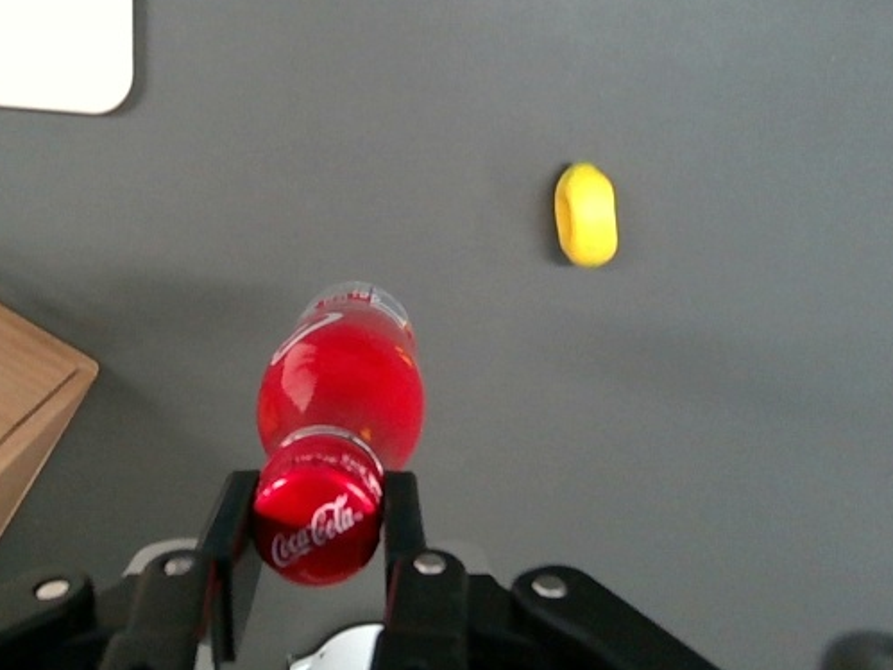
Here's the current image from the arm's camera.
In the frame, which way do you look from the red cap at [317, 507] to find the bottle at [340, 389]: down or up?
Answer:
up
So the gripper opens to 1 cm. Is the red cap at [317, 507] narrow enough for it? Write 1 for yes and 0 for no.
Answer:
0
